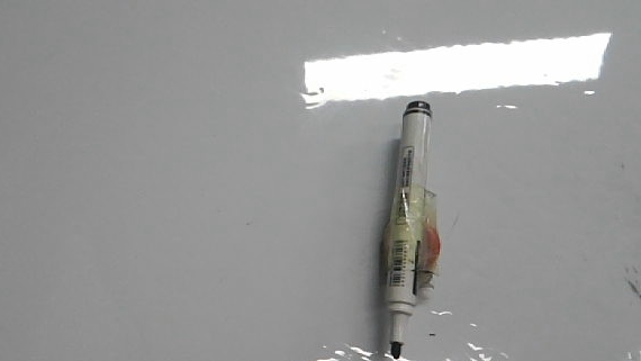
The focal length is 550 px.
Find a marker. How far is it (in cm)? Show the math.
Pixel: (409, 193)
Opposite edges: (392, 355), (420, 101)
Apparent size = sqrt((420 - 392)**2 + (355 - 101)**2) = 256 px
Physical size ~ 13.5 cm
Depth = focal length * physical size / apparent size = 550 * 13.5 / 256 = 29.0 cm
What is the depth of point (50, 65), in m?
0.329
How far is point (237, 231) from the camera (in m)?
0.302
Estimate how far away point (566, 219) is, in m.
0.309
